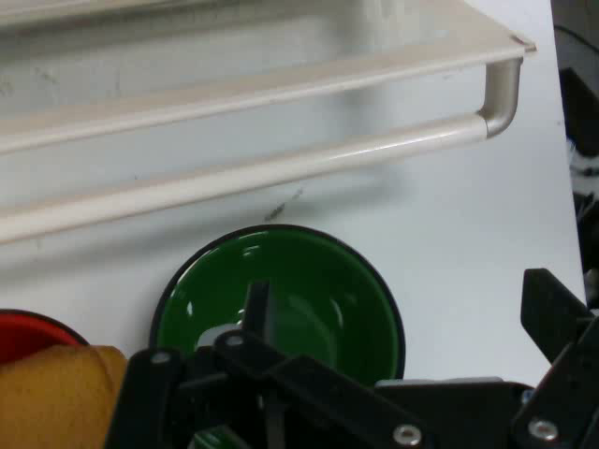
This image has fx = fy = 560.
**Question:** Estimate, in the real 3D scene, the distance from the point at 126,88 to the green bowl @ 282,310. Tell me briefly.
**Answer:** The distance is about 20.6 cm.

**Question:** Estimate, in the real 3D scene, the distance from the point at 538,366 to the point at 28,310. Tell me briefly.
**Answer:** The distance is about 35.8 cm.

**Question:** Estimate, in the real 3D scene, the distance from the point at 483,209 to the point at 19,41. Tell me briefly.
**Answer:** The distance is about 38.0 cm.

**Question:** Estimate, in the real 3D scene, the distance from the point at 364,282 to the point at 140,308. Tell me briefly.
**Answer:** The distance is about 15.4 cm.

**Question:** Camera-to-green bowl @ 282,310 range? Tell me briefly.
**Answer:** I'd estimate 39.0 cm.

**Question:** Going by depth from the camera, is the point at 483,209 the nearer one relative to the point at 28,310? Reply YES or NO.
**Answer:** NO

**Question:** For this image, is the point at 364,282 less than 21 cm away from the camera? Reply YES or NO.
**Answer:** NO

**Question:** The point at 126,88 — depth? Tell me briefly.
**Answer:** Approximately 43.2 cm.

